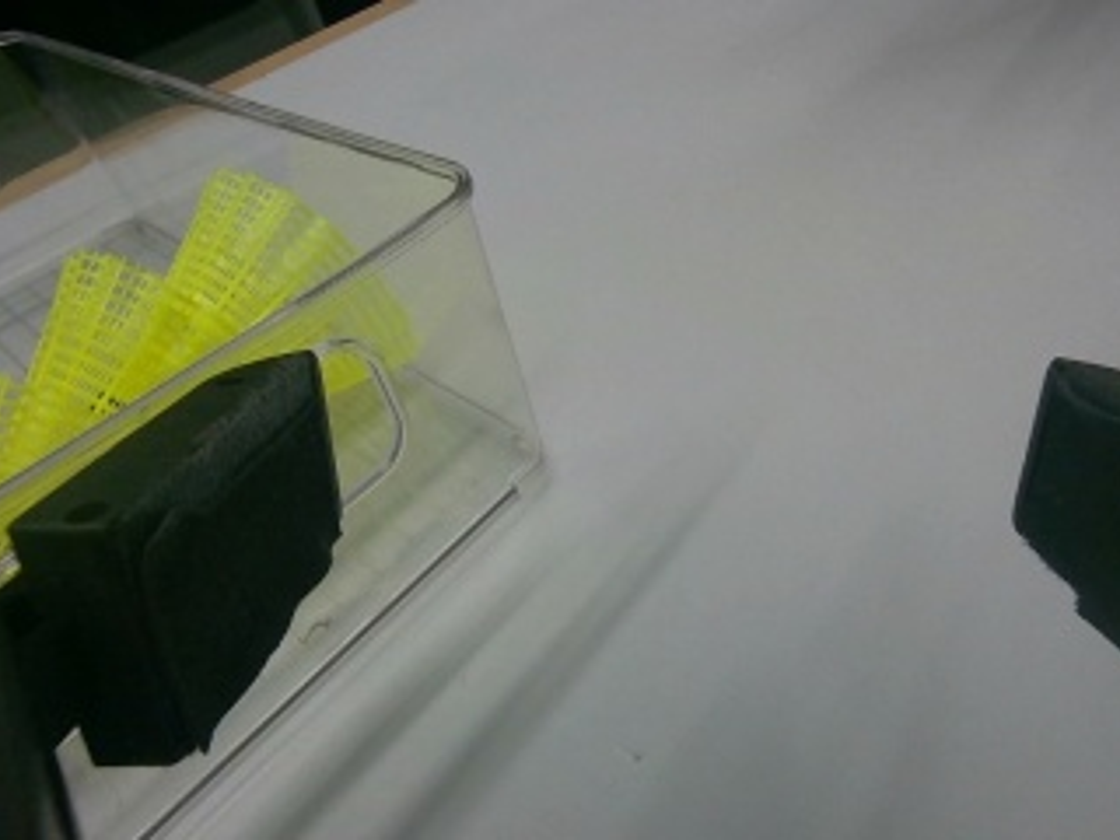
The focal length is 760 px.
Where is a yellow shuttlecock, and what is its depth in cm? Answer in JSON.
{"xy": [110, 292], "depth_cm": 16.0}
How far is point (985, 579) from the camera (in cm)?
15.3
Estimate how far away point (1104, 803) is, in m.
0.121
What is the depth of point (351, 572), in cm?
17.4
